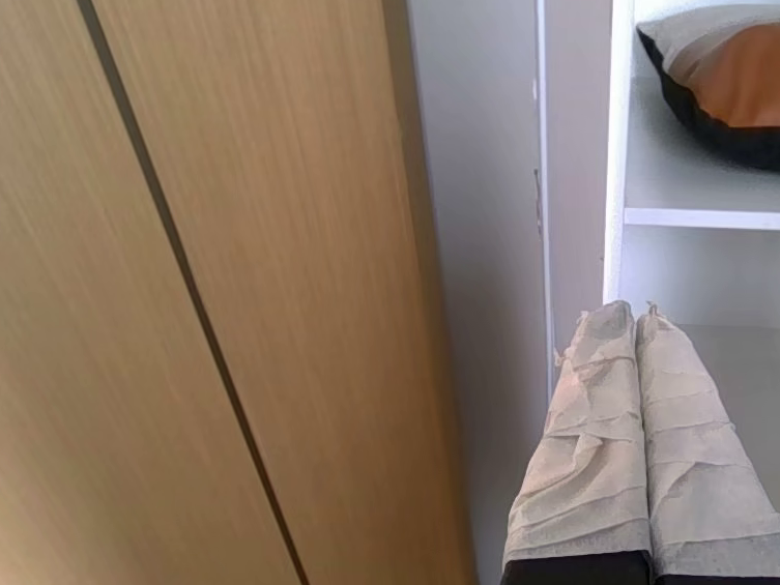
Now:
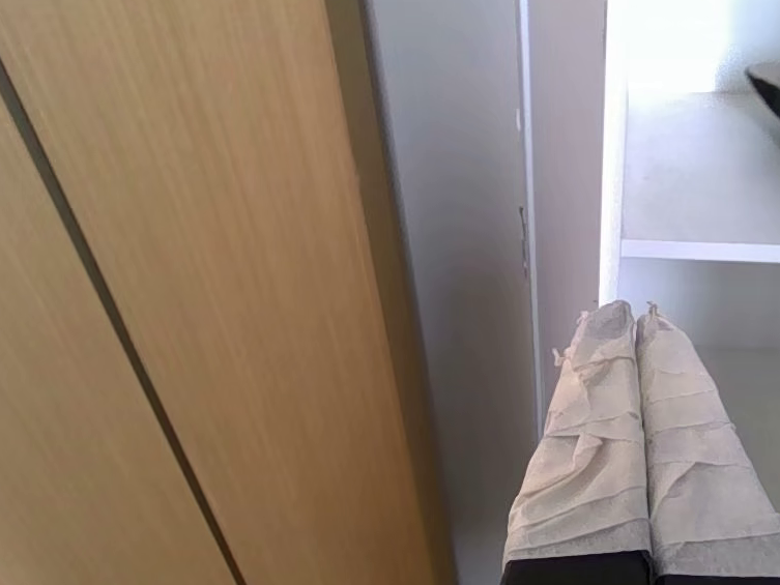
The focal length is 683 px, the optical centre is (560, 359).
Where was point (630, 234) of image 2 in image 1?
[632, 202]
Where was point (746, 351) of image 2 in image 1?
[741, 328]
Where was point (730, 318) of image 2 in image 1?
[726, 296]
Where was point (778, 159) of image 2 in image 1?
hidden
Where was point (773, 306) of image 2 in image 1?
[766, 286]
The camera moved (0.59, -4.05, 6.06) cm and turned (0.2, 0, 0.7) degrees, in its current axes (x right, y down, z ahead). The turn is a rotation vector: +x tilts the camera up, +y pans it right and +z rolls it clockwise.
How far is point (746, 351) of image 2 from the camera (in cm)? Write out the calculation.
In image 1: (741, 328)
Lens distortion: small
Without the rotation = (741, 328) rotated by (-0.2, 0, -0.7) degrees = (741, 328)
Parallax in y = 328 - 351 = -23 px
Pixels from centre = 328 - 359 = -31 px
Depth = (focal length * move down - pixels from centre * move ahead) / parallax = (683 * (-4.05) - (-31) * 6.06) / (-23) = (-2766.15 - (-187.86)) / (-23) = -2578.29 / (-23) = 112.1 cm
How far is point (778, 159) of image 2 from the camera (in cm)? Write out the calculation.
In image 1: hidden, so can't triangulate
Depth: about 67.1 cm
